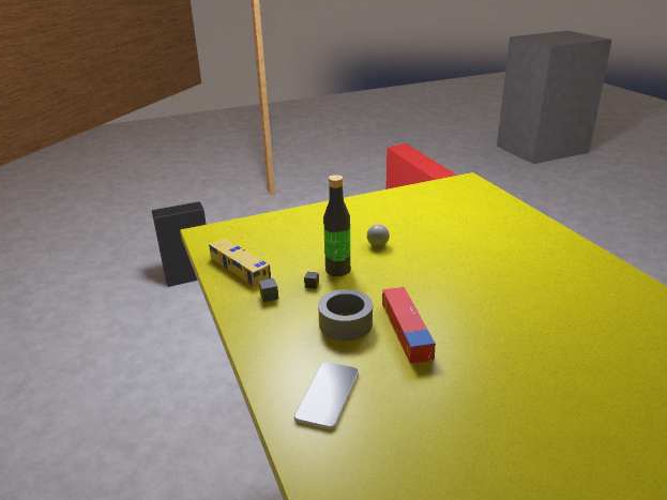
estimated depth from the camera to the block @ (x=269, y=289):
1.23 m.
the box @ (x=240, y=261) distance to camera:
1.32 m.
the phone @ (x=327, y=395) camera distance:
0.98 m.
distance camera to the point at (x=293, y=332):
1.15 m.
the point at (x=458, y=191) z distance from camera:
1.72 m.
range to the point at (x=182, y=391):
2.15 m.
